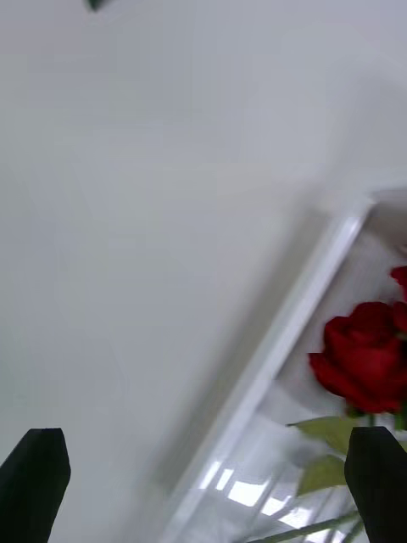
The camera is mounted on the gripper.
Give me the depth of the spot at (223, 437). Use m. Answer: 0.287 metres or so.
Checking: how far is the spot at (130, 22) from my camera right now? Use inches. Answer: Maybe 10.8 inches.
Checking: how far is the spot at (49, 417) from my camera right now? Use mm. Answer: Estimated at 291 millimetres.
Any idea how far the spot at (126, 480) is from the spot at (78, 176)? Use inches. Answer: My estimate is 10.6 inches.
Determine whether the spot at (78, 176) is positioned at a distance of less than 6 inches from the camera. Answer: No.
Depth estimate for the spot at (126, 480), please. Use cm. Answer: 29.4 centimetres, roughly.
